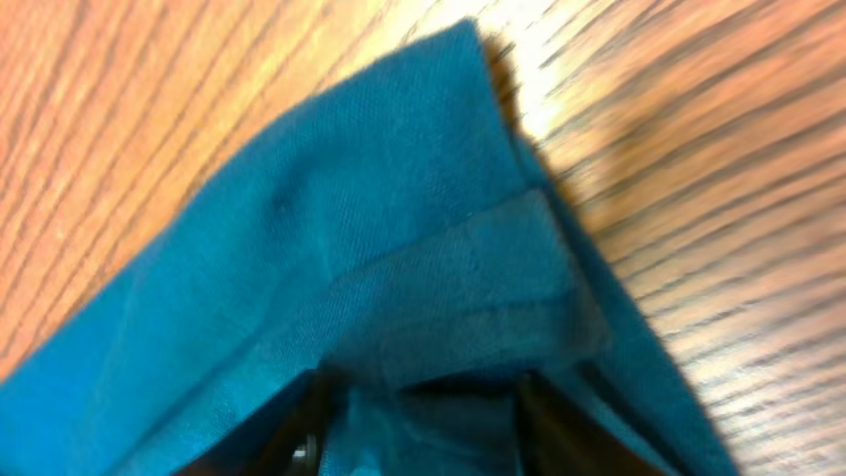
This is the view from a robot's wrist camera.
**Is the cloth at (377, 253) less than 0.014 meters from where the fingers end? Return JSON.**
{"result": false}

